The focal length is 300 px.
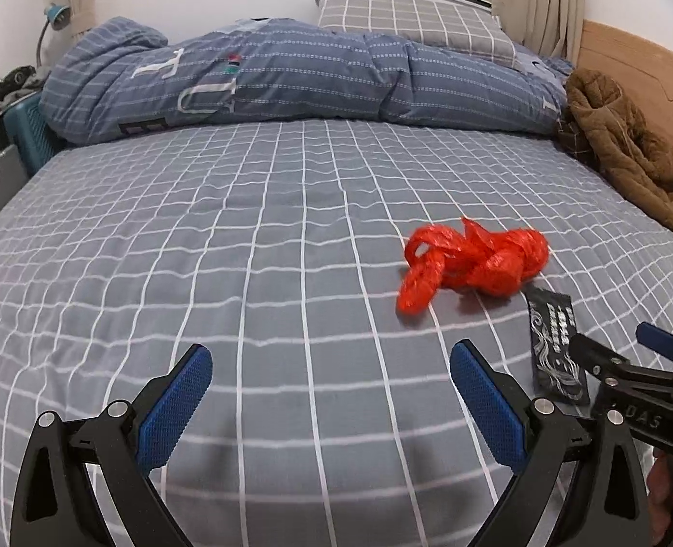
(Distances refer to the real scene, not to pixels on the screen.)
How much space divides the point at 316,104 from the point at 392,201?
0.379 metres

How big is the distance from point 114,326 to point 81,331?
4.0 cm

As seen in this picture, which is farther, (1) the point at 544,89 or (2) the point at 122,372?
(1) the point at 544,89

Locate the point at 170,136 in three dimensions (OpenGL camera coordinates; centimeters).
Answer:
(-39.1, 32.4, -56.9)

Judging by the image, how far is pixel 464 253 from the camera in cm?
20.7

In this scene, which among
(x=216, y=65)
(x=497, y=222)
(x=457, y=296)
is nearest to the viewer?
(x=457, y=296)

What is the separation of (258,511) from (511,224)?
0.395 metres

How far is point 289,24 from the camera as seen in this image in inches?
20.42

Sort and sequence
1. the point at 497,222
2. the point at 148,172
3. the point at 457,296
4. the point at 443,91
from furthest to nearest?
the point at 443,91 > the point at 148,172 > the point at 497,222 > the point at 457,296

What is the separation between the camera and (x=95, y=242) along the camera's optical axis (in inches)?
10.98

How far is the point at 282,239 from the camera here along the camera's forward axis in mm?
291

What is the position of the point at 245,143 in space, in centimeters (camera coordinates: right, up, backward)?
(-17.6, 25.2, -51.5)

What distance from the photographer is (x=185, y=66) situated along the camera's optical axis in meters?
0.496

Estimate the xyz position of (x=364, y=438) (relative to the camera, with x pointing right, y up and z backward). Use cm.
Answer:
(1.8, -10.1, -16.1)

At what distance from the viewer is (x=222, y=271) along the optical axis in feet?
0.828

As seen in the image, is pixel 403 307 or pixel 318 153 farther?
pixel 318 153

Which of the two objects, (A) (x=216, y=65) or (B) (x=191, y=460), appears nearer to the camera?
(B) (x=191, y=460)

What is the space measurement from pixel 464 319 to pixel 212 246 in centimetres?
24.3

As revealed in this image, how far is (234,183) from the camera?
0.385m

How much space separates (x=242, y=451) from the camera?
0.492 ft

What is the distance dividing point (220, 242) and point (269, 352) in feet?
0.453

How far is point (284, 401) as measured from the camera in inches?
6.96

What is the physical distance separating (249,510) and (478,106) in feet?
2.749
